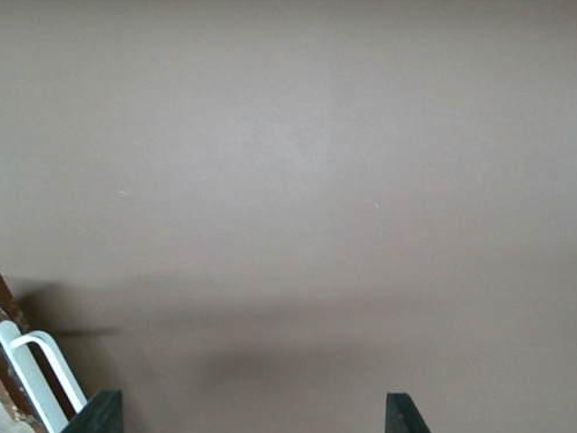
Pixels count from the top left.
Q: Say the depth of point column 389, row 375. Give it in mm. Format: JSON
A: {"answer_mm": 614}
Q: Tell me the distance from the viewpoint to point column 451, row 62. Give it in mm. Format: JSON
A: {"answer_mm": 596}
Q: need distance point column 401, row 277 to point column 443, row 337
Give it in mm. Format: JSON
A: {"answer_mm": 104}
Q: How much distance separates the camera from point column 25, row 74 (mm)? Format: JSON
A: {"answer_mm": 585}
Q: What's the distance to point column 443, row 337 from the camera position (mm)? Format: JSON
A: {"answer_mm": 614}
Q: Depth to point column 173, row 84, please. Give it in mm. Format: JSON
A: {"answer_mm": 590}
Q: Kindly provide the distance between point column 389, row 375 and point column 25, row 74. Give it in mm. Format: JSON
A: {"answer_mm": 633}
